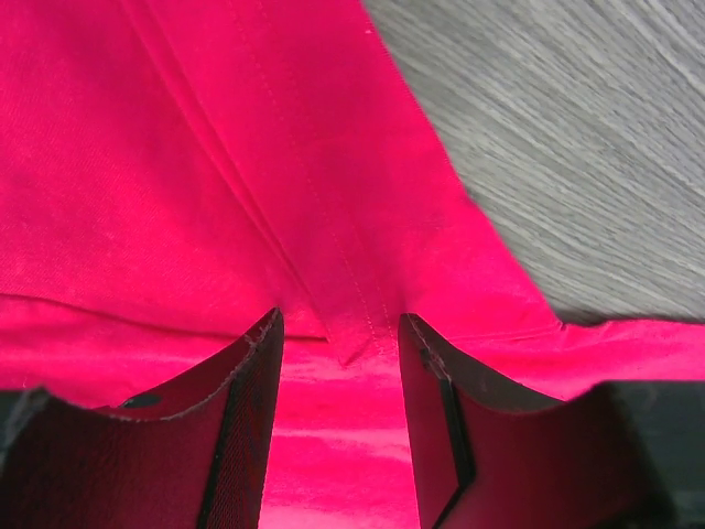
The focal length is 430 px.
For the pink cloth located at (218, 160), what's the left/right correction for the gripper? 3.4 cm to the left.
